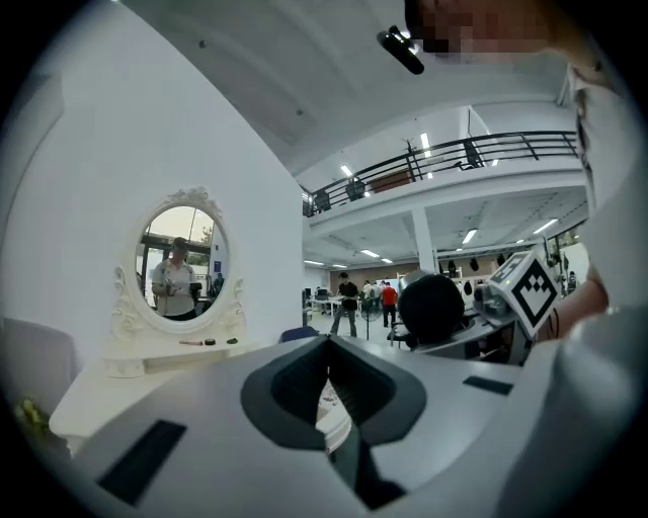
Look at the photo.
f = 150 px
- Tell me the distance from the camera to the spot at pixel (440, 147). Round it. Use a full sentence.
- In camera coordinates, the spot at pixel (440, 147) has a depth of 2.1 meters.
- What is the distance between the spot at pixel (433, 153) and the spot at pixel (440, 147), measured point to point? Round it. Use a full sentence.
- The estimated distance from the spot at pixel (440, 147) to the spot at pixel (433, 153) is 0.2 meters.
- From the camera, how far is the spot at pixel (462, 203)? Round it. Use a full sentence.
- The distance between the lens and the spot at pixel (462, 203) is 1.9 meters.
